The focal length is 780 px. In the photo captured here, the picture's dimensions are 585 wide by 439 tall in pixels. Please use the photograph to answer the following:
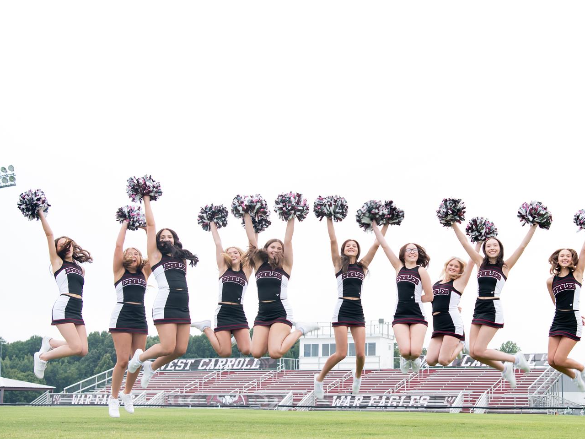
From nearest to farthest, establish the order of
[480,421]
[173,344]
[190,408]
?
[173,344] → [480,421] → [190,408]

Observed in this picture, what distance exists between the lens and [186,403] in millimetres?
45020

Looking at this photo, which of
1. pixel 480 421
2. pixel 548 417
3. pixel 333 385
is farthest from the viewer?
pixel 333 385

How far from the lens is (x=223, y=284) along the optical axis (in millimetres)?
12722

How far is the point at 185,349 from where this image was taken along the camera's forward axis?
12.3 metres

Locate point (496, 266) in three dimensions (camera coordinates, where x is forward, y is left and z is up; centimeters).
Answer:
(1244, -325, -75)

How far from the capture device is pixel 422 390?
4471cm

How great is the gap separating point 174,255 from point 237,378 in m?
43.3

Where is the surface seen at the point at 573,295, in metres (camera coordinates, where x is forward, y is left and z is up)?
(12.29, -4.46, -1.20)

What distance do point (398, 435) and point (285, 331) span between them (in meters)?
3.82

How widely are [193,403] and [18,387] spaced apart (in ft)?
32.6

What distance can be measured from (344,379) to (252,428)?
3757 centimetres

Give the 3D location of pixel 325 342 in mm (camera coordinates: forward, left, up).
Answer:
(54398, -2330, -8541)

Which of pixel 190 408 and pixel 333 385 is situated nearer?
pixel 190 408

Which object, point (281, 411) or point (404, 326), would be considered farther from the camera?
point (281, 411)

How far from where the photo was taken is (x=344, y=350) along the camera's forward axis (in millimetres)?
12289

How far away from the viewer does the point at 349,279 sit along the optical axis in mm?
12398

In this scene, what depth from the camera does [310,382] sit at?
4884 cm

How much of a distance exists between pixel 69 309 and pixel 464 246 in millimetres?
6557

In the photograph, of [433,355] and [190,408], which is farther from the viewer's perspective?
[190,408]

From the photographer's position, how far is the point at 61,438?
784 centimetres

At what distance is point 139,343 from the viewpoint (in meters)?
12.6

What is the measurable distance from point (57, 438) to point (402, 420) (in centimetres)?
782
